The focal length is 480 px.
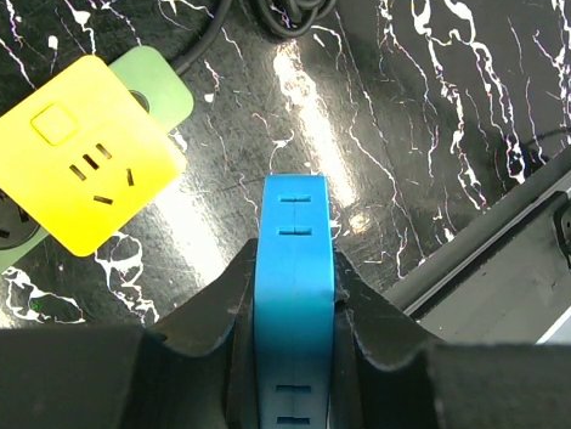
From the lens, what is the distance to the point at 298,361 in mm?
99

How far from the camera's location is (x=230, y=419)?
0.222 feet

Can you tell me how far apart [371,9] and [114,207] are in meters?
0.25

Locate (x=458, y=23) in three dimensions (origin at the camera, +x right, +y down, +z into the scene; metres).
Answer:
(0.145, -0.160, 0.383)

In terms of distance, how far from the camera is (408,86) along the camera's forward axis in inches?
14.47

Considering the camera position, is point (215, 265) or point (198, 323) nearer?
point (198, 323)

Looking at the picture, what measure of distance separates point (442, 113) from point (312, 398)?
1.096 ft

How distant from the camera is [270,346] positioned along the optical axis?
3.86 inches

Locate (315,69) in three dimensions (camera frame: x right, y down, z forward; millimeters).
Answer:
(21, -101, 327)

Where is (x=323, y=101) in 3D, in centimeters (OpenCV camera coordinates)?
(2.7, -8.1, 33.4)

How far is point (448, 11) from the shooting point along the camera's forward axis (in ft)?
1.24

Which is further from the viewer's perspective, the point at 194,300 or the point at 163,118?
the point at 163,118

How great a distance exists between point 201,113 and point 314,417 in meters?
0.23

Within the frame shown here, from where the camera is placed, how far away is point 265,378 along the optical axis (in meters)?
0.10

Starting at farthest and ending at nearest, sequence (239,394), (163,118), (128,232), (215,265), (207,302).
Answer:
(215,265)
(128,232)
(163,118)
(207,302)
(239,394)

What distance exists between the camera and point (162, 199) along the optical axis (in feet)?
0.95

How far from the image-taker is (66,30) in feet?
0.84

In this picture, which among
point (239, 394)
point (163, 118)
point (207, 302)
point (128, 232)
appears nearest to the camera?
point (239, 394)

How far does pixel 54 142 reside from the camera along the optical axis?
17.7cm

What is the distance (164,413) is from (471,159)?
0.41 meters

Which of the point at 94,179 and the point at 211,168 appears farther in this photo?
the point at 211,168

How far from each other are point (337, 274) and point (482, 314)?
376mm

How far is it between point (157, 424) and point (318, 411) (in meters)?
0.07
